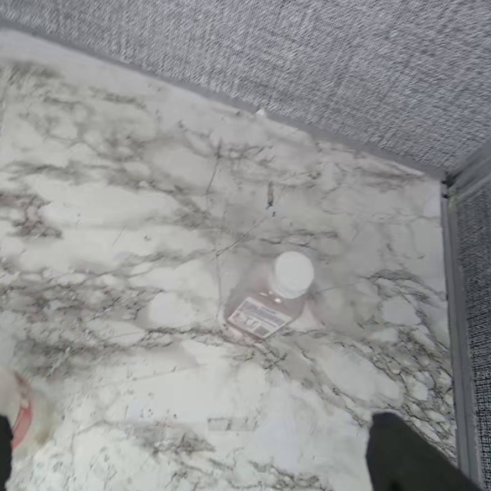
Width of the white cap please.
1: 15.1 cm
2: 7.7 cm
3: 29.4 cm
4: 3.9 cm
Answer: 4
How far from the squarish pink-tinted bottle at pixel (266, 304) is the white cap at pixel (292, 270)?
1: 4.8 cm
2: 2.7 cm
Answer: 1
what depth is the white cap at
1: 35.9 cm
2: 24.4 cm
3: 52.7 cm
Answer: 1
